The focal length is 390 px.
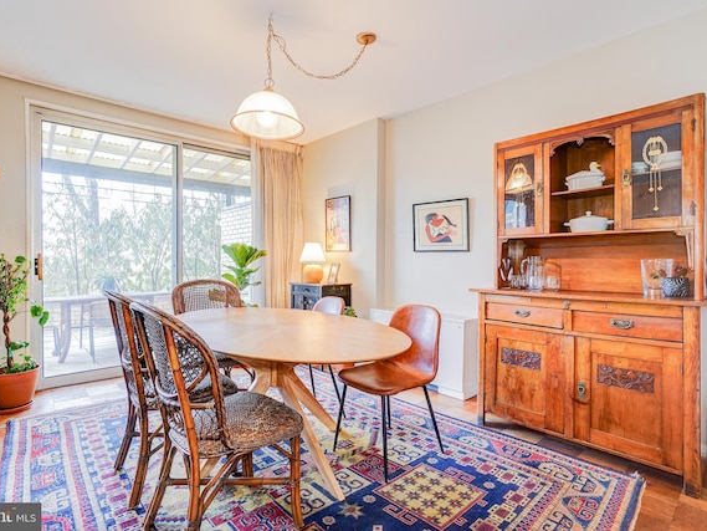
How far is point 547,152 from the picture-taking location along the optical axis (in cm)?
258

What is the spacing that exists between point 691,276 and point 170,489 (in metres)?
2.97

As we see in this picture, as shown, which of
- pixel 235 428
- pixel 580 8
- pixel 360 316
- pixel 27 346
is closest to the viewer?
pixel 235 428

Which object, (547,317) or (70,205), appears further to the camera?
(70,205)

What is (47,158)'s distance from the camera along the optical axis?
11.5 ft

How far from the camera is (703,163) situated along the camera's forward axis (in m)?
1.99

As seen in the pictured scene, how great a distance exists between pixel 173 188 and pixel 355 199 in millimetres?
1982

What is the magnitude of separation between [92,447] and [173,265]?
7.09 feet

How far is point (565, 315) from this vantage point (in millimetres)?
2336

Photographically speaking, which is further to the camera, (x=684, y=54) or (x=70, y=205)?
(x=70, y=205)

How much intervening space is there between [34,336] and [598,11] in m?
4.88

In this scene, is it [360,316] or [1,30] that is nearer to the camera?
[1,30]

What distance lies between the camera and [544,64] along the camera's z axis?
2.98 m

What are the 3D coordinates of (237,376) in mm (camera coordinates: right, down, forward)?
(-1168, 1117, 3935)

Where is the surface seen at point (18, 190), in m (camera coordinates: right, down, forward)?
(-2.83, -0.63, 3.28)

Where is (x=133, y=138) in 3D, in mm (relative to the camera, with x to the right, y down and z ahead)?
(-2226, -1282, 3939)

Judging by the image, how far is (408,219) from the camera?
13.1ft

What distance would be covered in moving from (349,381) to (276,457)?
61 cm

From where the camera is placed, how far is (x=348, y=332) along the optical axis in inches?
78.7

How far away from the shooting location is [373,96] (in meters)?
3.56

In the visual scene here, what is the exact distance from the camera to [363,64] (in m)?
2.98

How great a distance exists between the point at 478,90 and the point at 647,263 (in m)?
1.99

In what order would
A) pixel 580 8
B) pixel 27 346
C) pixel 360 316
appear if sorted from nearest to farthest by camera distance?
pixel 580 8
pixel 27 346
pixel 360 316
